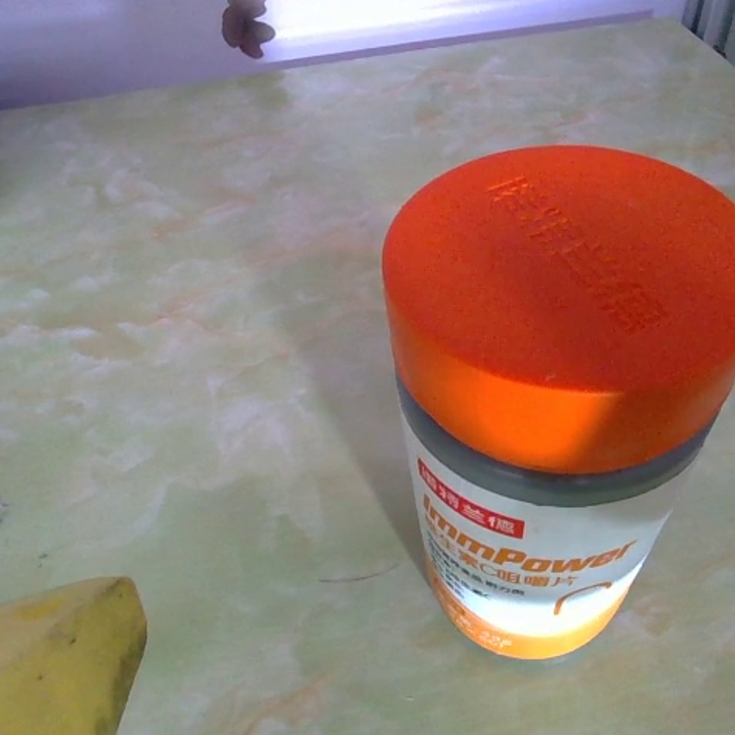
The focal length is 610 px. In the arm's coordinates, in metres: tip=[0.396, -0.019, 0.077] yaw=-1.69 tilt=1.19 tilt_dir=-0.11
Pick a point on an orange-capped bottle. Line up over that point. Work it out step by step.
Orange-capped bottle: at (573, 395)
Going straight down, the gripper lands at: (456, 712)
Offset right in the picture ≈ 0.016 m
Offset up in the picture ≈ 0.006 m
Picture right, in the arm's axes = (cos(yaw), sin(yaw)) = (cos(-1.69), sin(-1.69)) = (-0.119, -0.993)
Picture up, in the arm's axes = (-sin(yaw), cos(yaw)) = (0.993, -0.119)
Move = offset right · picture right + offset up · picture up = 0.016 · (-0.119, -0.993) + 0.006 · (0.993, -0.119) = (0.004, -0.017) m
Goal = tip + move = (0.396, -0.019) + (0.004, -0.017) = (0.400, -0.036) m
Distance to move = √(0.004² + (-0.017)²) = 0.017 m
Lined up already (within 0.02 m)? 0.017 < 0.02, so yes
